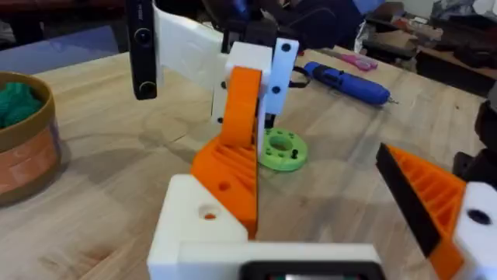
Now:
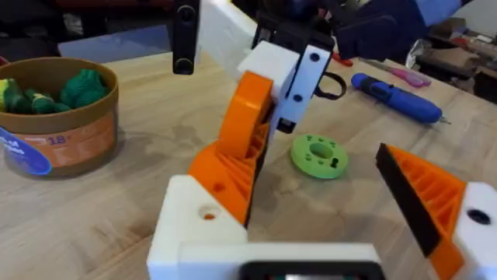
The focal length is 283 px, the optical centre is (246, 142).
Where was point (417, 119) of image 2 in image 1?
[367, 102]
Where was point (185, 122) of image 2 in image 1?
[138, 129]
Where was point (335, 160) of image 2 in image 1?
[295, 151]
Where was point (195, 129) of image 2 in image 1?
[149, 135]
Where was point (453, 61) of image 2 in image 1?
[396, 43]
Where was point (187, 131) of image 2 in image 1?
[140, 138]
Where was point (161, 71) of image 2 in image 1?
[104, 76]
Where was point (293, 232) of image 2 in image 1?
[261, 229]
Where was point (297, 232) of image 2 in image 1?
[264, 229]
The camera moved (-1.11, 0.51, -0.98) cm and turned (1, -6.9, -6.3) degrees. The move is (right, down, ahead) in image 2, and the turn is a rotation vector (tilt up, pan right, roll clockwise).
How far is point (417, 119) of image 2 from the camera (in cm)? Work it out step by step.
In image 1: (367, 102)
Lens distortion: small
Without the rotation = (367, 102) rotated by (-1, 6.9, 6.3) degrees = (413, 121)
Disparity in x = 413 - 417 = -4 px, too small to triangulate
Depth: about 61.4 cm
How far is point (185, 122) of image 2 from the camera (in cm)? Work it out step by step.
In image 1: (138, 129)
Lens distortion: small
Without the rotation = (138, 129) rotated by (-1, 6.9, 6.3) degrees = (177, 125)
Disparity in x = 177 - 185 = -8 px, too small to triangulate
Depth: about 47.1 cm
